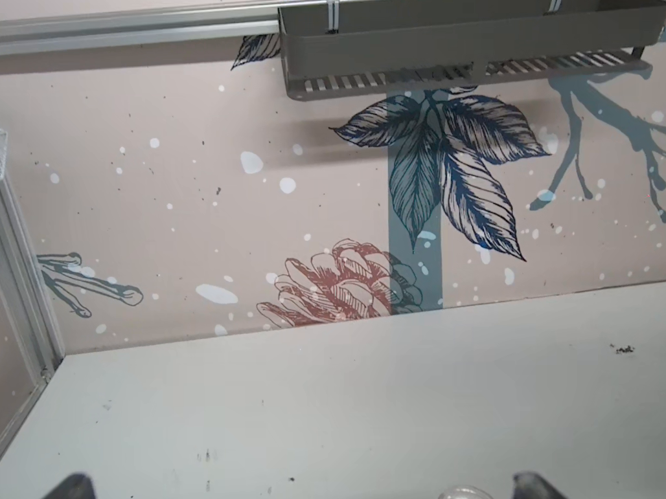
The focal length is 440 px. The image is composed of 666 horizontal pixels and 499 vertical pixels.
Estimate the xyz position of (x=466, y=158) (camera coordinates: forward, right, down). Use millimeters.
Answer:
(671, 197, -129)

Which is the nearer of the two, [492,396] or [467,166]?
[492,396]

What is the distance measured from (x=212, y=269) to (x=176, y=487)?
0.31 meters

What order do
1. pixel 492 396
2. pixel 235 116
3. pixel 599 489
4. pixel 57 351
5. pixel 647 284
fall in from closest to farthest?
pixel 599 489 < pixel 492 396 < pixel 235 116 < pixel 57 351 < pixel 647 284

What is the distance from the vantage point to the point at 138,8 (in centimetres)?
51.0

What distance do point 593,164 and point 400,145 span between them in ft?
1.01

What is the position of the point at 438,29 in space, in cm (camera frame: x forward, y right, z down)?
(43.2, 10.1, -20.1)

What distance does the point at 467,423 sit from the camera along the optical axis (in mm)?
500

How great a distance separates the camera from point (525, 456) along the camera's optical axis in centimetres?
45.9

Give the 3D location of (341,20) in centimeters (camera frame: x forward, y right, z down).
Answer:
(52.0, 0.8, -25.6)

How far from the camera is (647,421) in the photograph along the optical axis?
49.6 cm

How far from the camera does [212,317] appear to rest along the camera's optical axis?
69.3 cm

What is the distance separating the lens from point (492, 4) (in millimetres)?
541

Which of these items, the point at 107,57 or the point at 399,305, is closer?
the point at 107,57

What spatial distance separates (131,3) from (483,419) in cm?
62.5

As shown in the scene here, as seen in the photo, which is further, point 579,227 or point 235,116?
point 579,227

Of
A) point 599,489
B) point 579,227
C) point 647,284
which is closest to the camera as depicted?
point 599,489

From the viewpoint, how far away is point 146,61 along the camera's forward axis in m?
0.55

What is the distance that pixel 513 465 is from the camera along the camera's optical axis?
1.479 feet

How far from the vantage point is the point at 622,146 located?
69.8 cm

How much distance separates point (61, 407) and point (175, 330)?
0.19 m

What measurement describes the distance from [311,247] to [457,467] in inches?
13.78

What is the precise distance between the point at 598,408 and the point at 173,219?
58.4 cm
